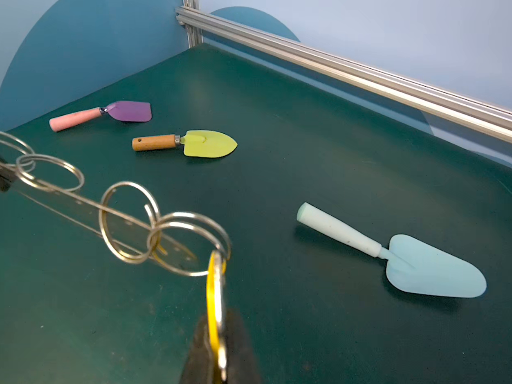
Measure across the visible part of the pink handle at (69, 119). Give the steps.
Real span ~ 10.3 cm
Opposite edges: (50, 126), (100, 109)
Apparent span = sqrt((100 - 50)**2 + (126 - 109)**2) = 53 px
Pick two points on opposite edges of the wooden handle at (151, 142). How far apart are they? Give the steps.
Real span ~ 7.8 cm
Opposite edges: (132, 145), (175, 140)
Apparent span = sqrt((175 - 132)**2 + (145 - 140)**2) = 43 px
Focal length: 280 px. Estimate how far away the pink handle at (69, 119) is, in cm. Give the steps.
Depth = focal length * real span / apparent span = 280 * 10.3 / 53 = 54.4 cm
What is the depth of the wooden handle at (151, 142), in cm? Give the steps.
Depth = focal length * real span / apparent span = 280 * 7.8 / 43 = 50.8 cm
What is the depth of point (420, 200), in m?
0.392
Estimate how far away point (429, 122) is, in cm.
48.3
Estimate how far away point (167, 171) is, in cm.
46.8
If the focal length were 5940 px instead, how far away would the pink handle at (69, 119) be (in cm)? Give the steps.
Depth = focal length * real span / apparent span = 5940 * 10.3 / 53 = 1154.4 cm
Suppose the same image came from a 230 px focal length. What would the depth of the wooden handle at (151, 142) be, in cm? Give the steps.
Depth = focal length * real span / apparent span = 230 * 7.8 / 43 = 41.7 cm
